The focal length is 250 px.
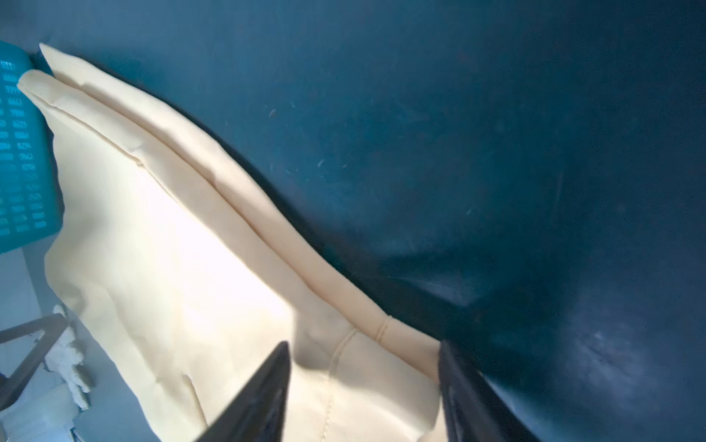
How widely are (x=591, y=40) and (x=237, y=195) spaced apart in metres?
0.150

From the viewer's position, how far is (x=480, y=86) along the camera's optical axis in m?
0.080

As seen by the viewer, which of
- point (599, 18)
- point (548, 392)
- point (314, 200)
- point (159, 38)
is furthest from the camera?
point (159, 38)

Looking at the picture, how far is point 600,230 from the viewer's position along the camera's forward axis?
0.071 meters

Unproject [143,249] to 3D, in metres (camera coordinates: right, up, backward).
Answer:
(-0.162, -0.025, -0.182)

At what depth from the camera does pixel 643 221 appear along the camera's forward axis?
67mm

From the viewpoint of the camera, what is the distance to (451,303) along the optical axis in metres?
0.095

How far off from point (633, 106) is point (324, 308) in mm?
116

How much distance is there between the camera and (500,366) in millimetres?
91

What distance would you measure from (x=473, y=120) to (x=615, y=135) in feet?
0.119

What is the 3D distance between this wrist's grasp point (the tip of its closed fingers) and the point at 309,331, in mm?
23

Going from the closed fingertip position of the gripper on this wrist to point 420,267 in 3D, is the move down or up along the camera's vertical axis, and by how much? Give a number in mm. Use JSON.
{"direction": "up", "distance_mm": 30}

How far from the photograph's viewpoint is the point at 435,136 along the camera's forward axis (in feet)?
0.290

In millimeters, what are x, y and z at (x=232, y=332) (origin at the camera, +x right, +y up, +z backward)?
(-75, -64, -142)

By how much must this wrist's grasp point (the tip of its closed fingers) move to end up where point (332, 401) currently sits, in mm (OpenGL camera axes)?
(-12, -21, -7)

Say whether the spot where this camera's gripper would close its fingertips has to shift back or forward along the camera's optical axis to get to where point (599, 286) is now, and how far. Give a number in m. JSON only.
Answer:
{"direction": "back", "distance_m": 0.021}

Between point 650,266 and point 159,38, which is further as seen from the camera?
point 159,38

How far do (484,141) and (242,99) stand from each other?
0.119m

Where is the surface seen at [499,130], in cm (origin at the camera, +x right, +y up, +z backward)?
(4.3, 2.5, -7.9)

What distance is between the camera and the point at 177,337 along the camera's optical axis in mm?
174

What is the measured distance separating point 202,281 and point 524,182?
0.172m

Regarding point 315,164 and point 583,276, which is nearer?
point 583,276

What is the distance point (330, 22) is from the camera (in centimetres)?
10.0

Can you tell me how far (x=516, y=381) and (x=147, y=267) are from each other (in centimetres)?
23.7

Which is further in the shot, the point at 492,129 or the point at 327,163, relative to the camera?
the point at 327,163

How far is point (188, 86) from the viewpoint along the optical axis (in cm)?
15.0

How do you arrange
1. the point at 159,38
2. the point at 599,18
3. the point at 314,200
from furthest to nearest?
the point at 159,38 > the point at 314,200 > the point at 599,18
